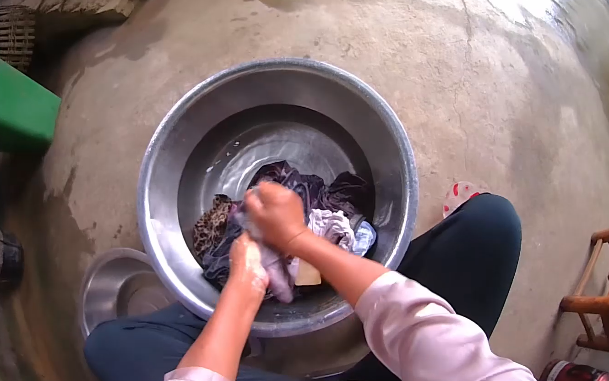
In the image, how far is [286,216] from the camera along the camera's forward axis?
0.437 metres

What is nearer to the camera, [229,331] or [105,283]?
[229,331]

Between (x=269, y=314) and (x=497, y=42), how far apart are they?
134.2cm

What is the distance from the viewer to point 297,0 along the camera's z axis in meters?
0.974

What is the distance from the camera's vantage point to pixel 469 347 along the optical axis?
0.220m

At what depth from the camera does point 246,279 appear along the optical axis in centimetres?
39.1

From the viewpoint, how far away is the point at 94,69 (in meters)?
0.992

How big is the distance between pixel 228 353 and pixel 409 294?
24.9 cm

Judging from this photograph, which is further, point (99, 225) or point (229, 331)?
point (99, 225)

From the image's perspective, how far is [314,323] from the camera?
1.720ft

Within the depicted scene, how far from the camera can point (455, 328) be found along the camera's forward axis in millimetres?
261

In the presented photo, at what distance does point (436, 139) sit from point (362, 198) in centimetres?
31.9

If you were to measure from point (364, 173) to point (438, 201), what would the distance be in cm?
24.9

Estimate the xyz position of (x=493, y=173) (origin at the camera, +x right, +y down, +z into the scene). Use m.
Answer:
(0.607, -0.055, 0.753)

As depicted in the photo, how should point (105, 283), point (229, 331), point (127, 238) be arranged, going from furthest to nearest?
point (127, 238), point (105, 283), point (229, 331)

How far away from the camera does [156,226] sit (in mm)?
619

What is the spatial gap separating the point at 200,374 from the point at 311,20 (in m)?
1.108

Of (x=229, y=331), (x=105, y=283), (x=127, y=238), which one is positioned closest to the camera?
(x=229, y=331)

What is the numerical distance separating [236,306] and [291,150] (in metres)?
0.514

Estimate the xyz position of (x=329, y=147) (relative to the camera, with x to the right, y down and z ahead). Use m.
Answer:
(0.070, -0.120, 0.783)

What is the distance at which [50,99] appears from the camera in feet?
3.017

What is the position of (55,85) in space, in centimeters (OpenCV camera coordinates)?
(-135.9, -59.8, 101.9)
